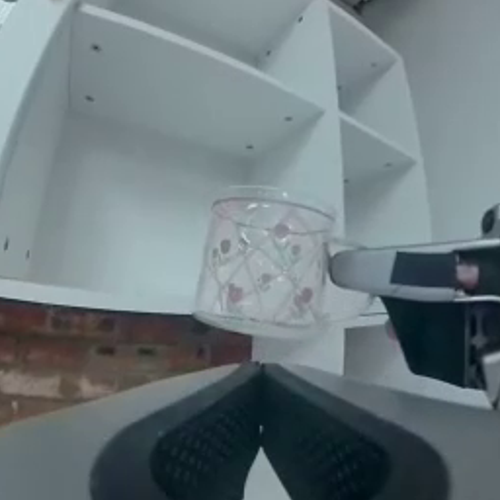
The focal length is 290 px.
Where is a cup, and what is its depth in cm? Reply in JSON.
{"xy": [270, 241], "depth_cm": 16.9}
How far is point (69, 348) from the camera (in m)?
0.46
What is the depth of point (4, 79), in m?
0.21
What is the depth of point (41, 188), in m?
0.38
